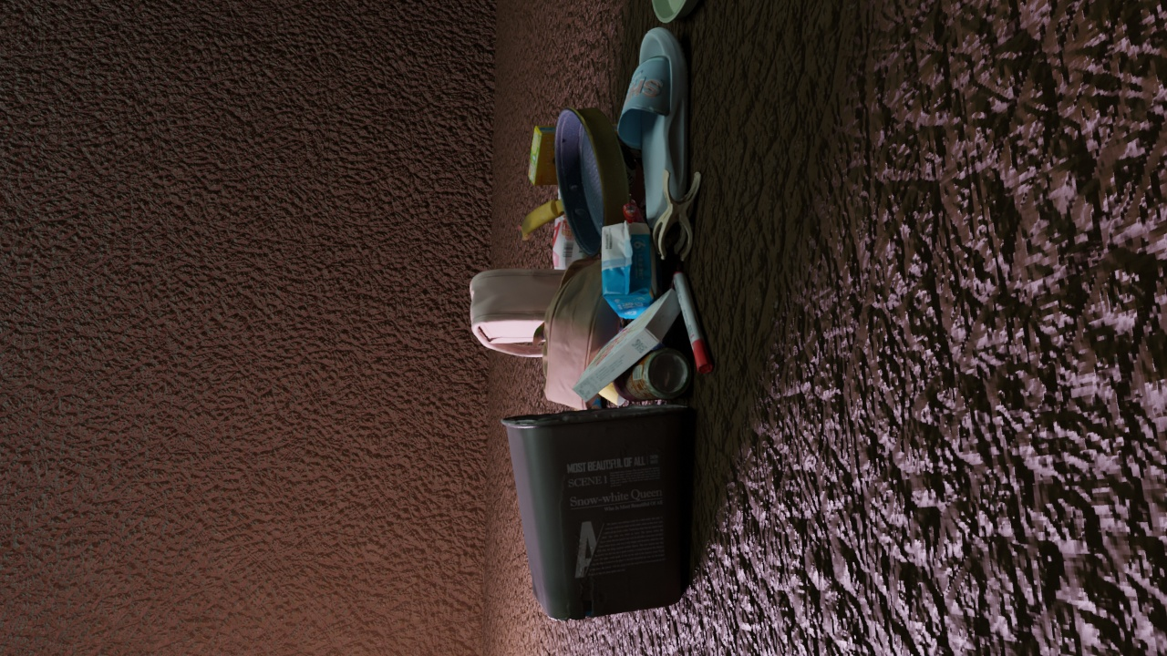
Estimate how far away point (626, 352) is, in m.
0.969
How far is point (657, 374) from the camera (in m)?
0.958
